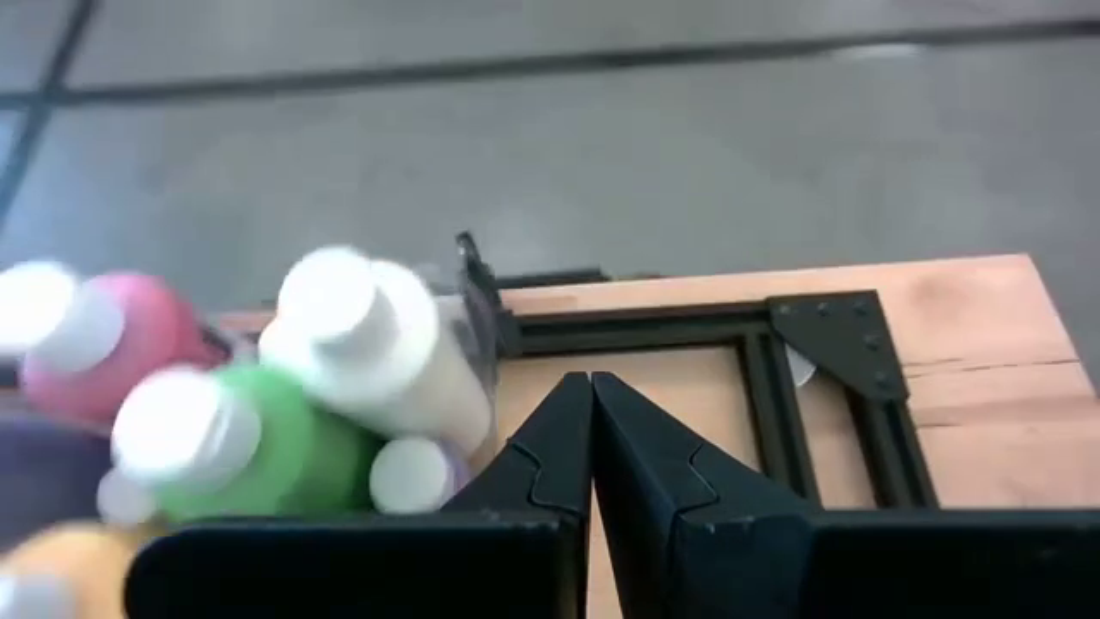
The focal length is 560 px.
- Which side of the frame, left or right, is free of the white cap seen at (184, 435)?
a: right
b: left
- a: right
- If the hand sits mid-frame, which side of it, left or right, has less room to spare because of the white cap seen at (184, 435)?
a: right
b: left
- b: left
